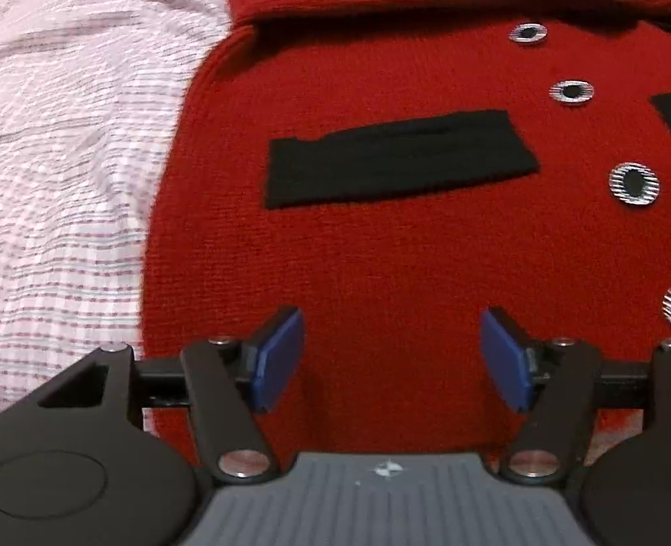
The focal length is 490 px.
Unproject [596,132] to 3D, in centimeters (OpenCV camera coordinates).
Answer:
(12.9, -6.7, 21.3)

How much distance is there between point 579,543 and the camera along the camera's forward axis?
0.046 m

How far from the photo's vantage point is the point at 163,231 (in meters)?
0.199

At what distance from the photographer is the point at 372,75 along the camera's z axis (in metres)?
0.267

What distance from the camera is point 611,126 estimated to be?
0.214 m

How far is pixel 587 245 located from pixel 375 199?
91 mm

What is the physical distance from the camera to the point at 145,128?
9.80 inches

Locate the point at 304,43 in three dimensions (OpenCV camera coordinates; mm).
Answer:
(-23, -148, 296)

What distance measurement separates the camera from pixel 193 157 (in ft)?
0.731

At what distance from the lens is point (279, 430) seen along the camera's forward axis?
0.551 feet

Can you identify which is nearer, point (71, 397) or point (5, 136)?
point (71, 397)

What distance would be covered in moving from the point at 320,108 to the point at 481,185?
98 mm

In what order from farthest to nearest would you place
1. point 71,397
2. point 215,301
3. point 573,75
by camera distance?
point 573,75 → point 215,301 → point 71,397

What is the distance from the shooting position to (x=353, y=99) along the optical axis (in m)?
0.252

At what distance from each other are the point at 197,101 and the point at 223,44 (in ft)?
0.174

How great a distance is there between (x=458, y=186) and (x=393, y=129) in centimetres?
4.4

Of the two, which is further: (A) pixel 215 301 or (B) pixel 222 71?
(B) pixel 222 71

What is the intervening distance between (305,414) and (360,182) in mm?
99

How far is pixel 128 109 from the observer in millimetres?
281

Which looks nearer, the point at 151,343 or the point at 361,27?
the point at 151,343

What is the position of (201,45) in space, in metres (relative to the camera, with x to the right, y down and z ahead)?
(-0.102, -0.162, 0.324)

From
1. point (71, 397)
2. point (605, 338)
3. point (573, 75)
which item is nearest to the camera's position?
point (71, 397)

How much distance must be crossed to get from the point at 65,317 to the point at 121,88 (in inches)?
6.70
